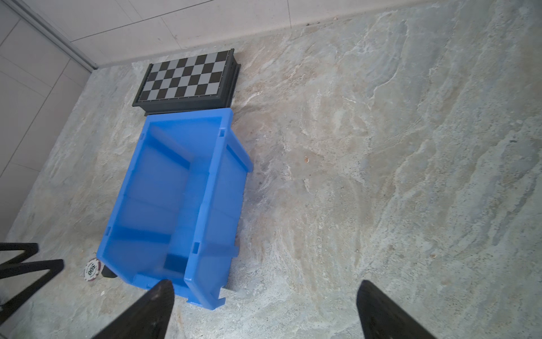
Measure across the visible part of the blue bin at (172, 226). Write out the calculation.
Actual size ≈ 18.3 cm
Edge pixels: (124, 179), (240, 215)
Size in the image = sqrt((240 - 124)^2 + (215 - 179)^2) = 121 px
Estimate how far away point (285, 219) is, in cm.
30.5
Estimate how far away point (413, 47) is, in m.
0.34
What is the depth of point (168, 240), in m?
0.35
